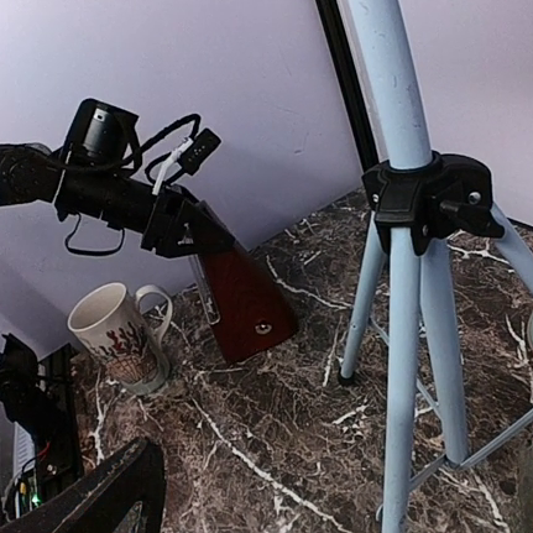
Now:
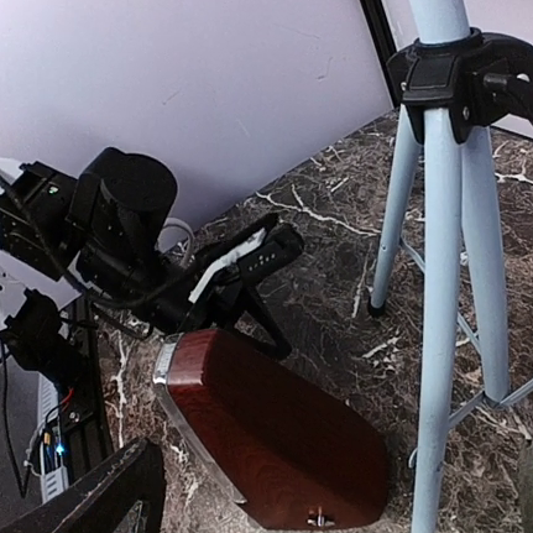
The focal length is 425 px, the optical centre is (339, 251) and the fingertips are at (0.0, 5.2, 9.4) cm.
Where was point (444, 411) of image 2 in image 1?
[406, 471]
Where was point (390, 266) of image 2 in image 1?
[359, 340]
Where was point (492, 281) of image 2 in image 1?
[449, 361]
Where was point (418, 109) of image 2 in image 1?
[385, 227]
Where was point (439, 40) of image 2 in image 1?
[405, 166]
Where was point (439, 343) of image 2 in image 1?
[401, 415]
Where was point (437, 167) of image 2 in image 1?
[399, 275]
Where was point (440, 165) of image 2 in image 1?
[402, 273]
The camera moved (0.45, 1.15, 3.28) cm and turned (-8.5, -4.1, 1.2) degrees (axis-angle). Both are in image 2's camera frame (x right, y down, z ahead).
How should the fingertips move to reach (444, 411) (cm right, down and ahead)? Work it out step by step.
Same point in image 1: (406, 471)
Lens distortion: too large to triangulate
Depth by eye ≈ 16.4 cm
Right of the camera ≈ 4.3 cm
Down from the camera ≈ 6.6 cm
From the fingertips = (right, down, depth) - fingertips = (4.3, 6.6, 16.4) - (0.0, 5.2, 9.4) = (4.3, 1.4, 7.0) cm
If I closed now, would that point be between the fingertips? no
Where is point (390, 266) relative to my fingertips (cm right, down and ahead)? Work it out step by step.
Same point in image 1: (359, 340)
Lens distortion: too large to triangulate
Depth by eye ≈ 33.0 cm
Right of the camera = (x - centre x) · depth / focal length = (390 - 339) · 33.0 / 425 = 4.0 cm
Down from the camera = (y - centre y) · depth / focal length = (266 - 251) · 33.0 / 425 = 1.2 cm
From the fingertips = (right, down, depth) - fingertips = (4.0, 1.2, 33.0) - (0.0, 5.2, 9.4) = (4.0, -4.0, 23.6) cm
If I closed now, would that point be between the fingertips? no
